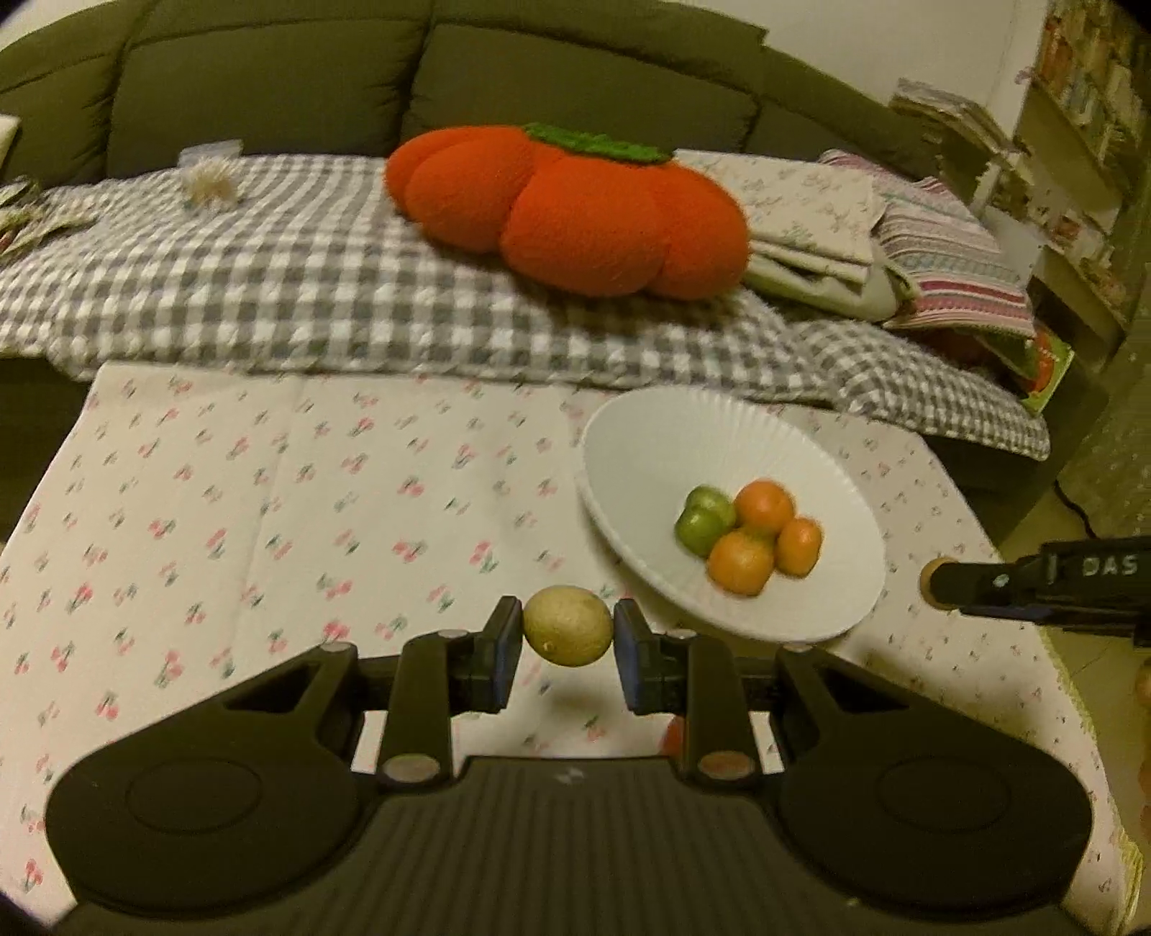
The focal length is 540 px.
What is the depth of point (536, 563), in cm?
29.1
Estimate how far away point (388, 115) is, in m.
0.679
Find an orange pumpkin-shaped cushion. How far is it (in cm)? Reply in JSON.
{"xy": [577, 222], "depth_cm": 36.5}
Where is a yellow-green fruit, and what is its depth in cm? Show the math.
Position in the image: (565, 618)
Edge pixels: (567, 586), (567, 666)
Apparent size = 666 - 586 = 80 px
Physical size ≈ 2.3 cm
Distance from the camera = focal length · physical size / apparent size = 540 · 2.3 / 80 = 15.5 cm
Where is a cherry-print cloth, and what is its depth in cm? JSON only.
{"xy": [214, 524], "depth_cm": 25.5}
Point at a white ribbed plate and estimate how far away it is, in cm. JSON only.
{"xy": [657, 443], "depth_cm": 36.2}
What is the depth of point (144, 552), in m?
0.227
